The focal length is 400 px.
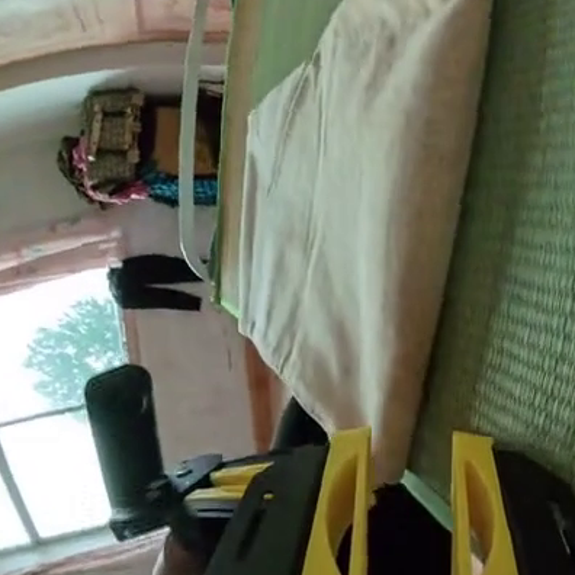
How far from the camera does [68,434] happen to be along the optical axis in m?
4.20

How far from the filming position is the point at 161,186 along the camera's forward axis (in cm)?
321.4

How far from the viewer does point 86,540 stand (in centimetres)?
415.5

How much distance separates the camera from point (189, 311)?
4.19 m

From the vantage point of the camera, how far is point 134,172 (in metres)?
2.95

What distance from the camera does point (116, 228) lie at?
3.83 metres

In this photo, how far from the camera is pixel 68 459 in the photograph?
13.861ft

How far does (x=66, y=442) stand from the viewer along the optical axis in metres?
4.20

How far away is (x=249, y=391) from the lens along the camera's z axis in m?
4.44
